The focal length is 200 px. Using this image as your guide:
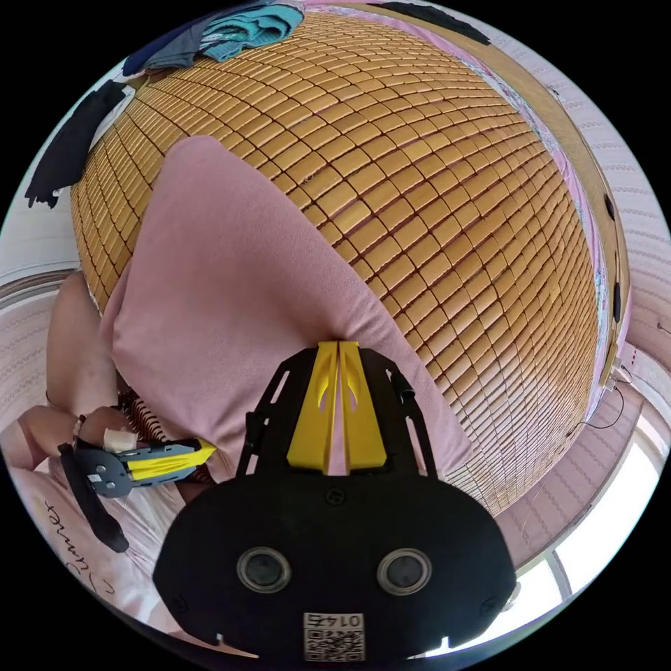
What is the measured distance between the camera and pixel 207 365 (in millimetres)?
206

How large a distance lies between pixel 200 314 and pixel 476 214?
0.380 m

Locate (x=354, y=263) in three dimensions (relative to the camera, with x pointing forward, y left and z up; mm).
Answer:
(212, -21, 90)

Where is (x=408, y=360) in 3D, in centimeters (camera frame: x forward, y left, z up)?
(22.7, -8.7, -2.1)

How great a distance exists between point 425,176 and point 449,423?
35.3 cm

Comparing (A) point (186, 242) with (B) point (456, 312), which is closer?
(A) point (186, 242)

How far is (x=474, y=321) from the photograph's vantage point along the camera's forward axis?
9.43 inches

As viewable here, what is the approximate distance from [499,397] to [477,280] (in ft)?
0.716

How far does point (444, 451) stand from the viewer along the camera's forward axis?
26.8 centimetres

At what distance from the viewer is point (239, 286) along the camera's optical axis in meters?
0.187

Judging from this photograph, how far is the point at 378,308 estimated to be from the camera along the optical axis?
0.685 ft

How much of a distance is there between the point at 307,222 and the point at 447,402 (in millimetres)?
303

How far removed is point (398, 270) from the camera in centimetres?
21.8

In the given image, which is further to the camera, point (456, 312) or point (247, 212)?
point (456, 312)

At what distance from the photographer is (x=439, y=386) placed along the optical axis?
255 mm

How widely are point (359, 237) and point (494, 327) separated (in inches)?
9.44

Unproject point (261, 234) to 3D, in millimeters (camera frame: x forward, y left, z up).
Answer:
(175, 77, 111)

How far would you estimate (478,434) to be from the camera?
294 mm

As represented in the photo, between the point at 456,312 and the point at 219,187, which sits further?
the point at 456,312

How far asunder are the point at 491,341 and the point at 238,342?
1.155 ft

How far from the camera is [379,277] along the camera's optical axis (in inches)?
8.60
